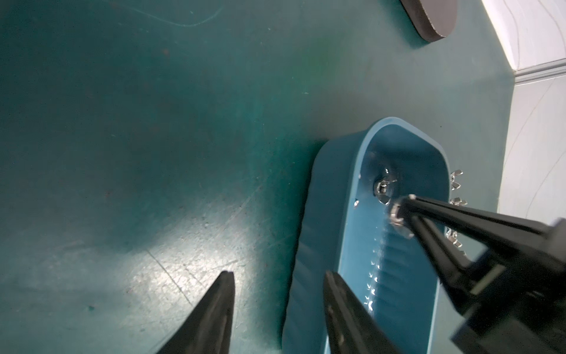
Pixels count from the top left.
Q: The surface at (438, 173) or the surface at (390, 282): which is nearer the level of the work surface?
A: The surface at (390, 282).
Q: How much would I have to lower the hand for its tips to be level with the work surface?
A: 7.5 centimeters.
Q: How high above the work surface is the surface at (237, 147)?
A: 0.0 centimeters.
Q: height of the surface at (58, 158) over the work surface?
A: 0.0 centimeters.
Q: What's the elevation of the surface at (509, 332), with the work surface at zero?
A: 13.0 centimeters.
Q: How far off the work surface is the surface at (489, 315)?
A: 12.1 centimeters.
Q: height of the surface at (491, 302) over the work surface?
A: 12.1 centimeters.
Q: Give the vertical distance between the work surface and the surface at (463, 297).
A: 10.8 centimeters.
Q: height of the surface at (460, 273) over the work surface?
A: 10.4 centimeters.
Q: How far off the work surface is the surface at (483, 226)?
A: 11.0 centimeters.
